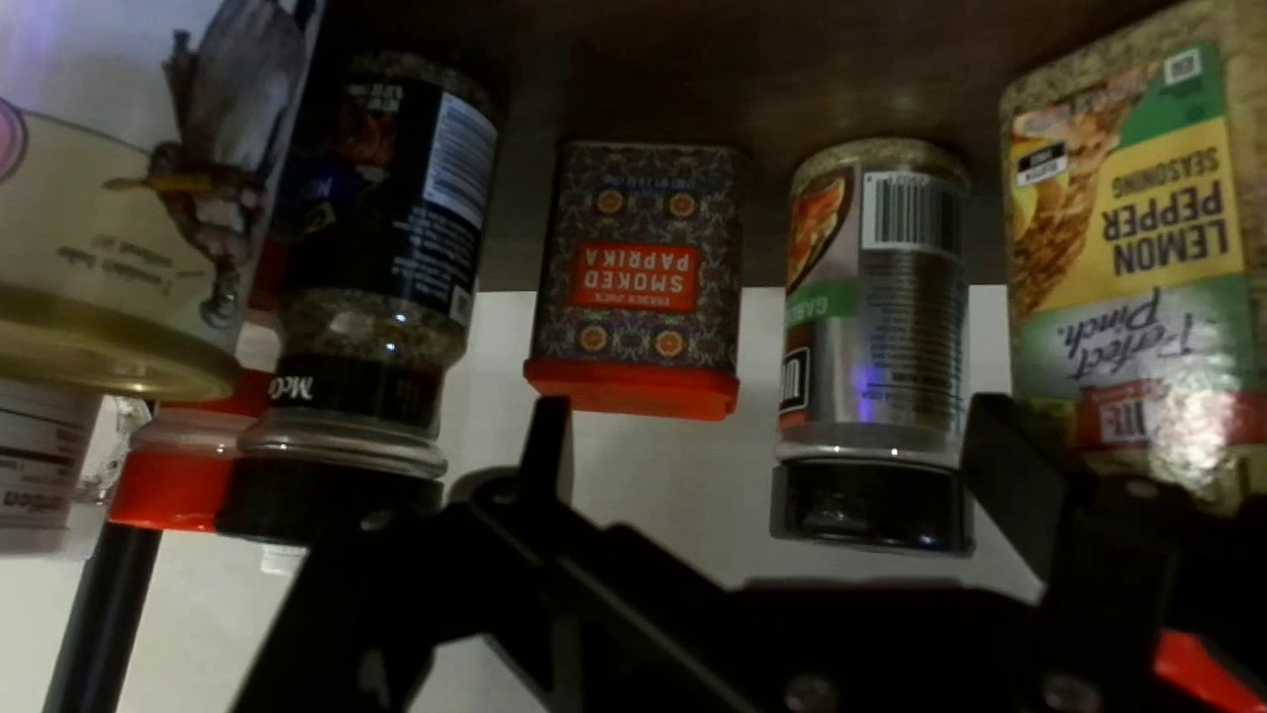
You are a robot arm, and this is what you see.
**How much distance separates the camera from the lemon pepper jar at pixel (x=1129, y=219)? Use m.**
0.156 m.

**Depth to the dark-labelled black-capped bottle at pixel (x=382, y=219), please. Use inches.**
7.3 in.

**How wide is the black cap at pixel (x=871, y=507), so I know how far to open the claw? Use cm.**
2.3 cm.

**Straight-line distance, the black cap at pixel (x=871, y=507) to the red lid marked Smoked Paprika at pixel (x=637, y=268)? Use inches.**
3.7 in.

